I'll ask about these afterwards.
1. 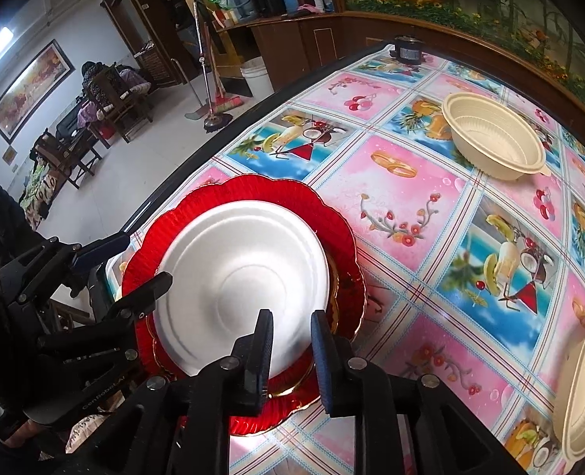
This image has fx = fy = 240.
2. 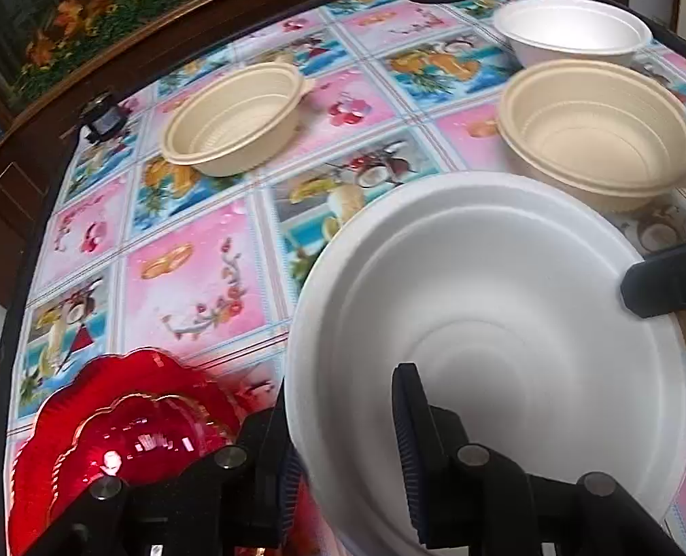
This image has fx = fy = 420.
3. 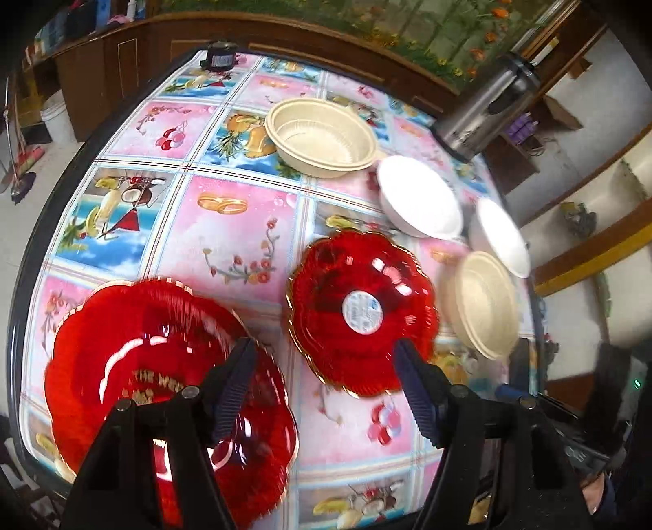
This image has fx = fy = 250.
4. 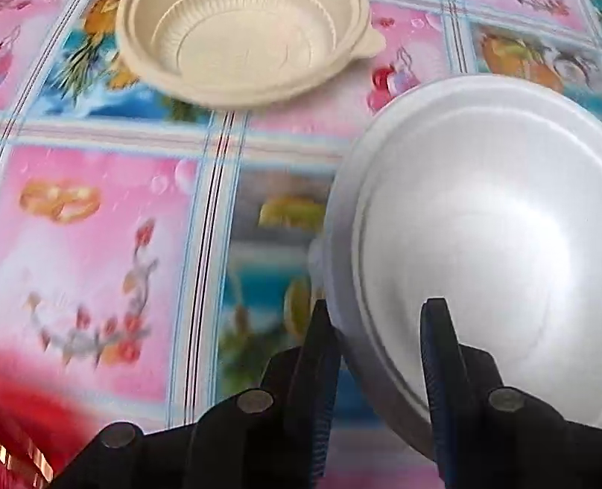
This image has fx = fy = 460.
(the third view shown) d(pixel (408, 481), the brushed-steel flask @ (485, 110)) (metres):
0.64
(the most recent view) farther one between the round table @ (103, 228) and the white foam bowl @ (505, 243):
round table
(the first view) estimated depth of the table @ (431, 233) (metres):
0.19
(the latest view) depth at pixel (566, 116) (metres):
0.15
